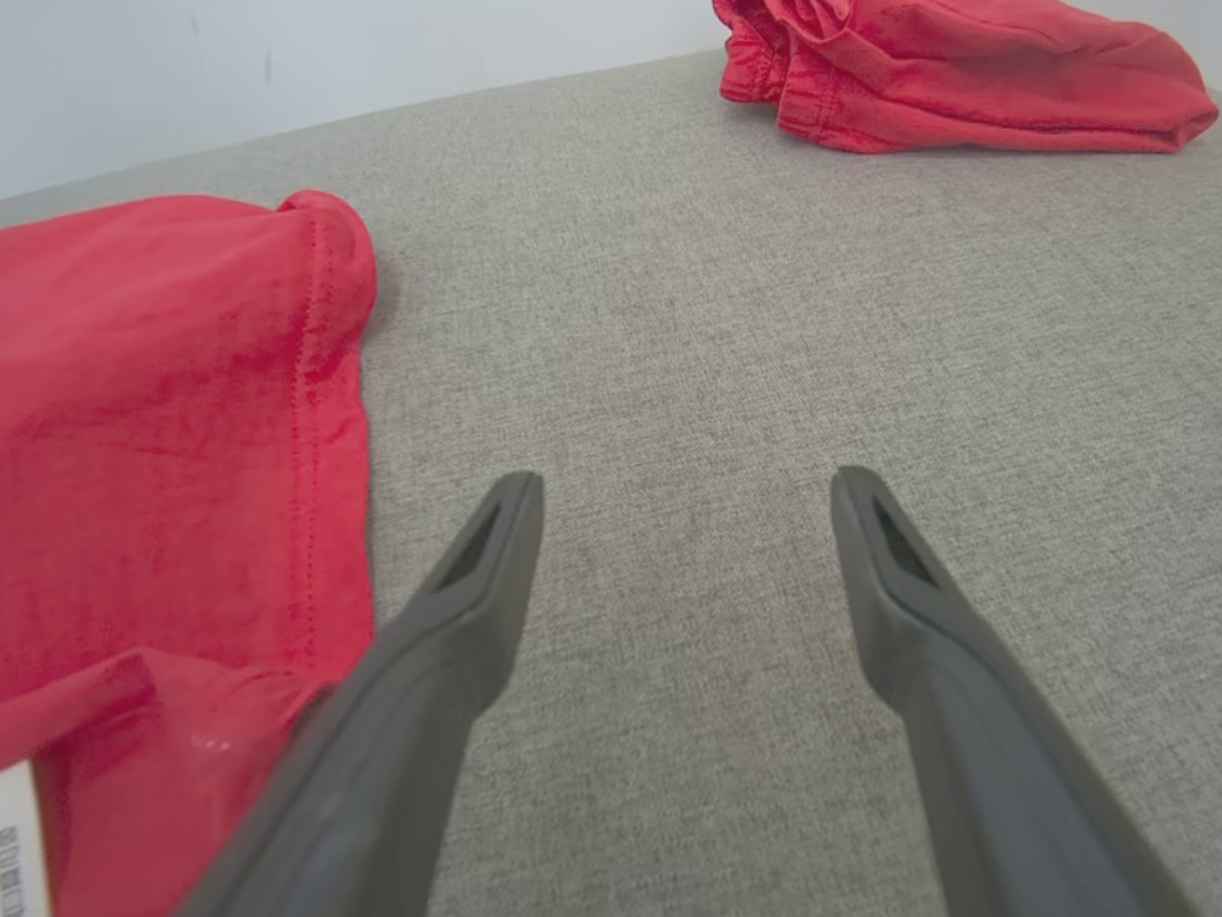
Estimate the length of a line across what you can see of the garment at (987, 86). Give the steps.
Real size ≈ 19.7 cm
Endpoints: (713, 1), (1181, 146)
Size in the image = √((1181 - 713)² + (146 - 1)²) = 490 px
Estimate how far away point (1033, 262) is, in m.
0.212
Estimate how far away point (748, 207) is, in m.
0.241
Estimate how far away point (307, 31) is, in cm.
48.6
